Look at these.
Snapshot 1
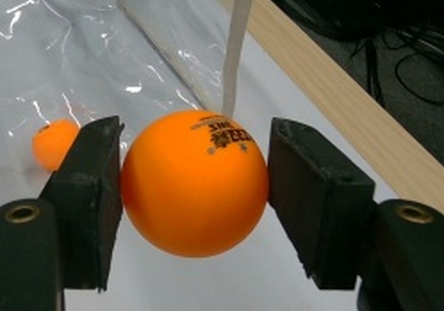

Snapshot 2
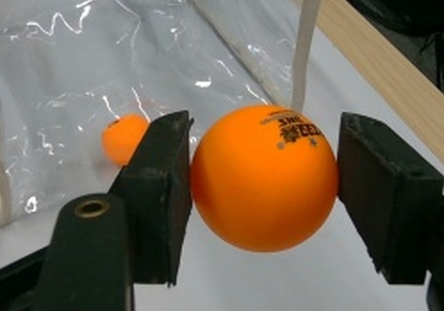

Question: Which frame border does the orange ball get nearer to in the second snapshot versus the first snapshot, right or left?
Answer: Right

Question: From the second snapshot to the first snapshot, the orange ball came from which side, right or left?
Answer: Right

